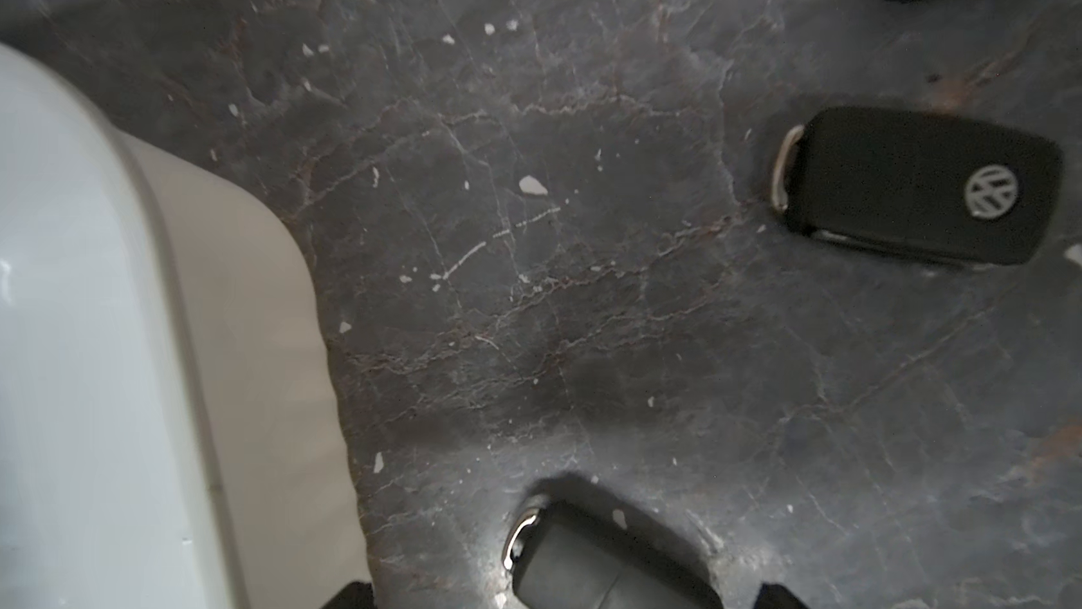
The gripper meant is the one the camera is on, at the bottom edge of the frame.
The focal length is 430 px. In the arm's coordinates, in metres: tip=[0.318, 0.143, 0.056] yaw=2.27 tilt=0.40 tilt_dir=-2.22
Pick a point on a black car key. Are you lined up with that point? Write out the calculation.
Black car key: at (621, 600)
Going straight down, the gripper lands at: (585, 522)
Error right in the image ≈ 0.011 m
Error up in the image ≈ -0.021 m
Image right, in the arm's axes = (cos(yaw), sin(yaw)) = (cos(2.27), sin(2.27)) = (-0.644, 0.765)
Image up, in the arm's axes = (-sin(yaw), cos(yaw)) = (-0.765, -0.644)
Move = error right × image right + error up × image up = 0.011 × (-0.644, 0.765) + (-0.021) × (-0.765, -0.644) = (0.009, 0.022) m
New position = tip + move = (0.318, 0.143) + (0.009, 0.022) = (0.327, 0.165) m
Length of the move = √(0.009² + 0.022²) = 0.024 m
Lined up (within 0.02 m)? 0.024 ≥ 0.02, so no
